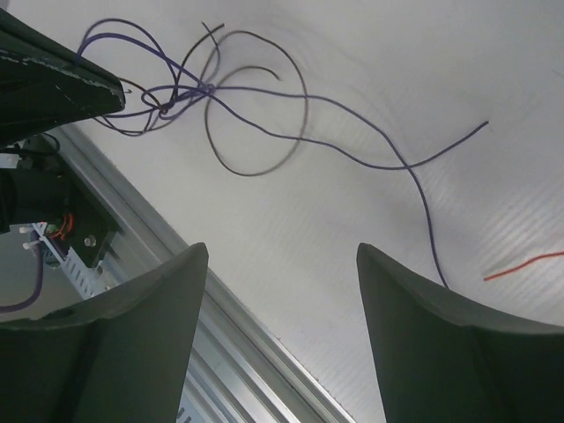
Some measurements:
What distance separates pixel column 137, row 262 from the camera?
36.9 centimetres
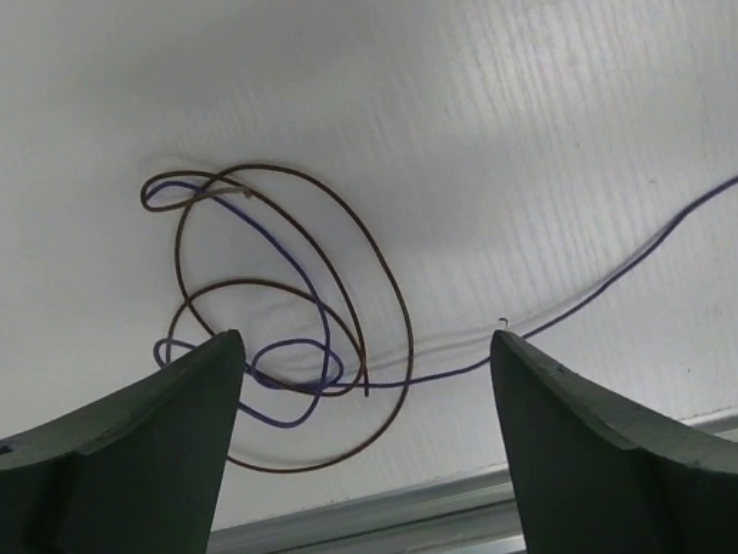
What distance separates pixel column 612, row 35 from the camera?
18.6 centimetres
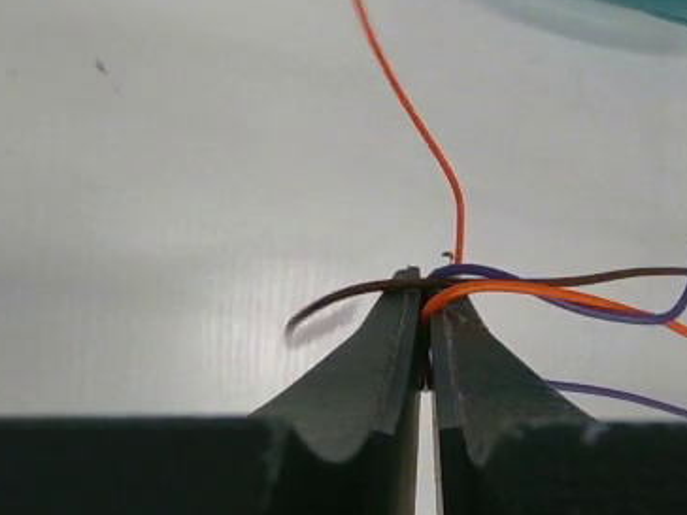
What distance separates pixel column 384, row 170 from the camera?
35.8 centimetres
